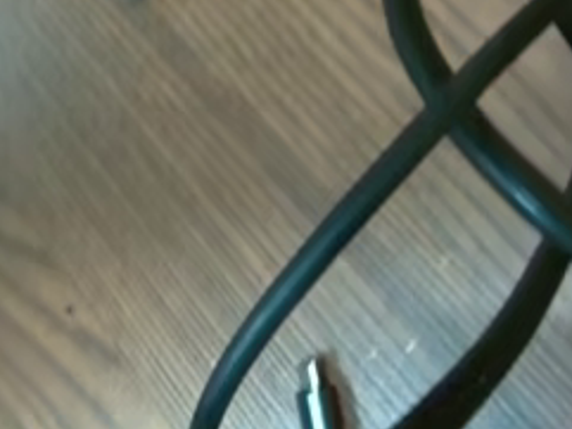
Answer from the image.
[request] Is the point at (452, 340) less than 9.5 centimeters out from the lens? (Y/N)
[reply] N
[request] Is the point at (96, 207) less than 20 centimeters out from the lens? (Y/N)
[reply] N
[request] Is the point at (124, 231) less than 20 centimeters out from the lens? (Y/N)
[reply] N
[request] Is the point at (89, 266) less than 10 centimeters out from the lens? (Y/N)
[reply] N
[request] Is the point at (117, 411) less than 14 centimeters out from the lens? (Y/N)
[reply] N
